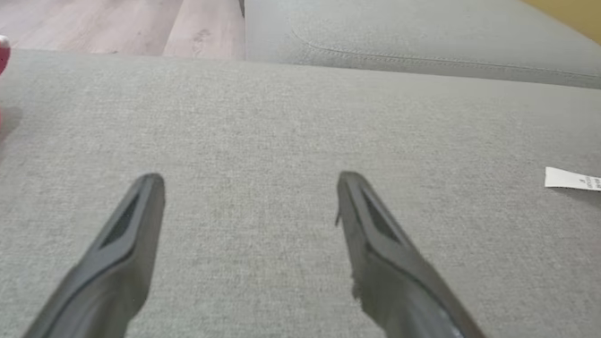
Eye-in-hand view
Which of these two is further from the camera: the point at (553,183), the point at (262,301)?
The point at (553,183).
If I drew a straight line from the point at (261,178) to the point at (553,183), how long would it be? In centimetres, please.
Approximately 17.6 cm.
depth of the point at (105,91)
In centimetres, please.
Approximately 30.7 cm.
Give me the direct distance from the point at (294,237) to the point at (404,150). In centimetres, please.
Approximately 11.1 cm.
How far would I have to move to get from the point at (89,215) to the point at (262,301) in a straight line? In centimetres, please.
Approximately 9.3 cm.
